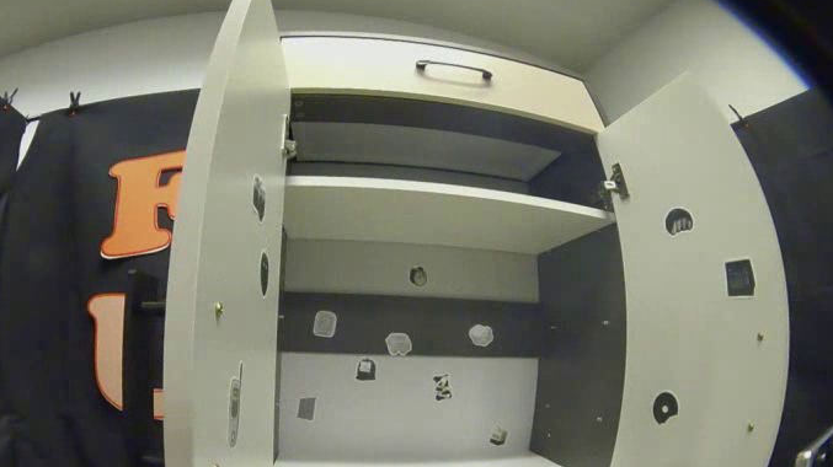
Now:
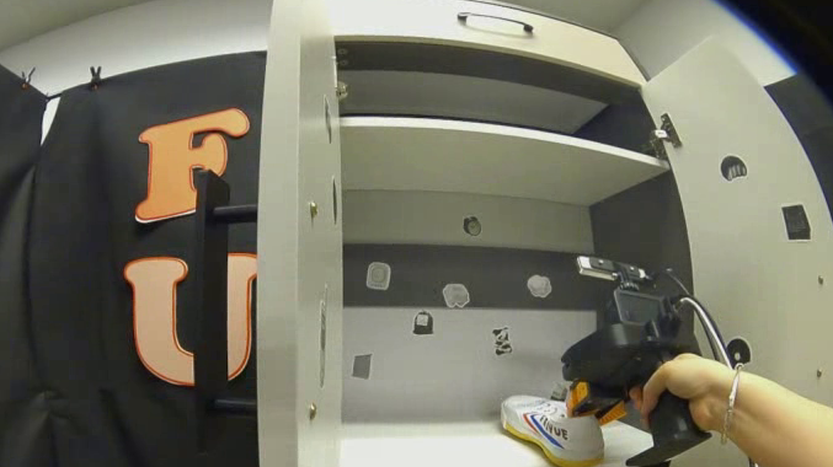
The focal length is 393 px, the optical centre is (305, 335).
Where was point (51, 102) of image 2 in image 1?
[29, 125]
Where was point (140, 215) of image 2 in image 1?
[105, 251]
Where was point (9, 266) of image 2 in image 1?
out of view
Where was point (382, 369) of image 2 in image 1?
[325, 411]
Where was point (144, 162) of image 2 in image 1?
[112, 197]
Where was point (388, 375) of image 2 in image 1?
[330, 417]
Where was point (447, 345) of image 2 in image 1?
[388, 391]
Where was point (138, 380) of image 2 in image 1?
[97, 409]
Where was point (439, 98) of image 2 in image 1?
[395, 149]
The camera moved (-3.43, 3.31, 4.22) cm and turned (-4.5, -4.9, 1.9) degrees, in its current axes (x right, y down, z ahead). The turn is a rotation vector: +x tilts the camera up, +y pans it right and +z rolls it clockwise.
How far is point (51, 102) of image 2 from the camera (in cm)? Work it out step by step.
In image 1: (29, 125)
Lens distortion: too large to triangulate
Depth: about 85.4 cm
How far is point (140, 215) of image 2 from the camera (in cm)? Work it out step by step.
In image 1: (105, 251)
Lens distortion: too large to triangulate
Depth: about 83.1 cm
